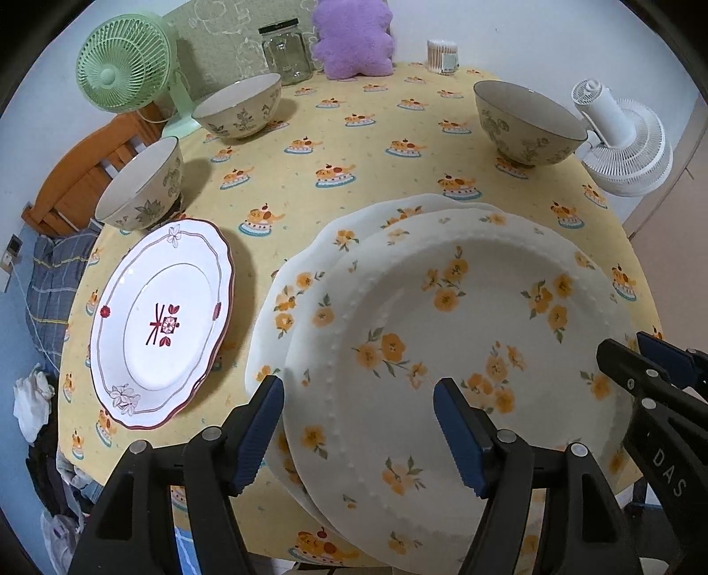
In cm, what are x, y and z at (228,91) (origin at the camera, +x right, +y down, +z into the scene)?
(-18.2, -30.9, 26.2)

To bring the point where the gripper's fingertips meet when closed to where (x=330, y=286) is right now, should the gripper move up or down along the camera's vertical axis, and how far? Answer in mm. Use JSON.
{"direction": "up", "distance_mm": 46}

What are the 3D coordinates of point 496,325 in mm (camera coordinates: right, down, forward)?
(79, 9, 141)

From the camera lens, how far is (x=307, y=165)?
9.68 inches

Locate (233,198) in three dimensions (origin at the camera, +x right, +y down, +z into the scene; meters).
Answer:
(-0.126, -0.112, 0.240)

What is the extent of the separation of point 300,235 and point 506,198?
0.185 m

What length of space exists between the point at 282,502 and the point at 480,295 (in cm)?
17.3

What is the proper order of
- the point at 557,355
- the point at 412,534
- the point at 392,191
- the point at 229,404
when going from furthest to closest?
the point at 392,191 → the point at 229,404 → the point at 557,355 → the point at 412,534

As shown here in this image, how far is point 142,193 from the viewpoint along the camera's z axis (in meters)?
0.176

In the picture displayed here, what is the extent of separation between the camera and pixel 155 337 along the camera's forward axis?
182 mm

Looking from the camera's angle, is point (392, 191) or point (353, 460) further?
point (392, 191)

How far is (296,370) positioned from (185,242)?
166mm

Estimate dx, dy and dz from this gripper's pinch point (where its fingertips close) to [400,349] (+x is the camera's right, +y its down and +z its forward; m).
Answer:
(0.022, -0.014, 0.006)

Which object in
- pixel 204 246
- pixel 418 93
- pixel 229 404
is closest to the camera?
pixel 229 404

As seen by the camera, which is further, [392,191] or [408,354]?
[392,191]

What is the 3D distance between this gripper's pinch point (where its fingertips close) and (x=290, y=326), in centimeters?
4.4

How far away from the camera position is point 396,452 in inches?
4.52

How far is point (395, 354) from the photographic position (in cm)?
13.5

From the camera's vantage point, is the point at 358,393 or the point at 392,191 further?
the point at 392,191

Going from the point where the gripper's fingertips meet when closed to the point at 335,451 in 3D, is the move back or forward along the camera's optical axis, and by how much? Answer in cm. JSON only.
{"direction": "back", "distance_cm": 2.9}

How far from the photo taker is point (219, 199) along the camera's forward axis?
243mm

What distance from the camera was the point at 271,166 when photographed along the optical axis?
253 millimetres

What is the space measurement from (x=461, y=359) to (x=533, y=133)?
7.81 inches

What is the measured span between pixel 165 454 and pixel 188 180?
1.111ft

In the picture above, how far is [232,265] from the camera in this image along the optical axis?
0.546ft

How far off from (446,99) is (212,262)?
1.213ft

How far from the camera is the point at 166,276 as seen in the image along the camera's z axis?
203mm
